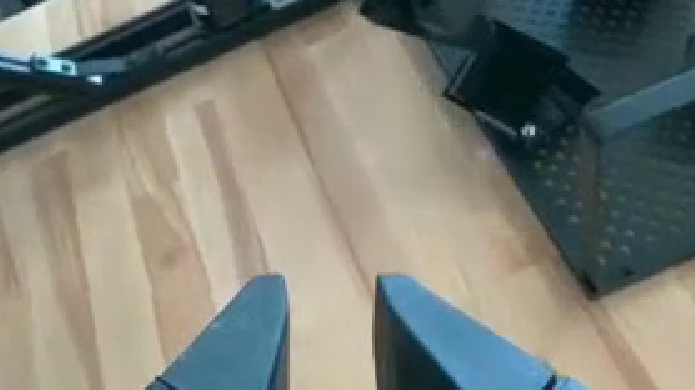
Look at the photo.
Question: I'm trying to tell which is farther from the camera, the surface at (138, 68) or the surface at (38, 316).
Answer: the surface at (138, 68)

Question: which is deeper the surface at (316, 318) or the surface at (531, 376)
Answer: the surface at (316, 318)

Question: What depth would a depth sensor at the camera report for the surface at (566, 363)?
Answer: 47.3 cm

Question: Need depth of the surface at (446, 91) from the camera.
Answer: 56.4 cm

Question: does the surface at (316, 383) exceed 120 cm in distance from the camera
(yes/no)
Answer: no

